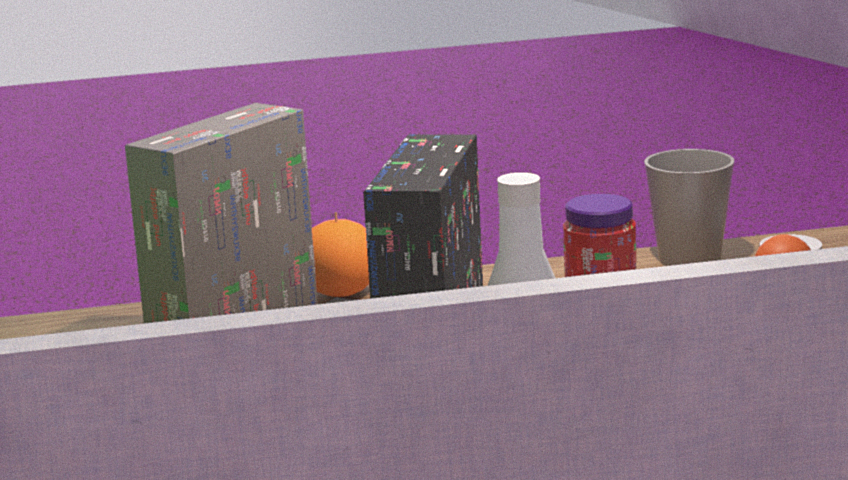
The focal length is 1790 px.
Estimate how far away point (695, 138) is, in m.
4.748
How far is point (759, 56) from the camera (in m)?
5.642
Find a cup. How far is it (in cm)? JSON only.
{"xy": [689, 203], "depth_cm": 173.8}
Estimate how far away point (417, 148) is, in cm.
139.8
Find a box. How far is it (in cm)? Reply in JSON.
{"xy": [223, 215], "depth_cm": 154.2}
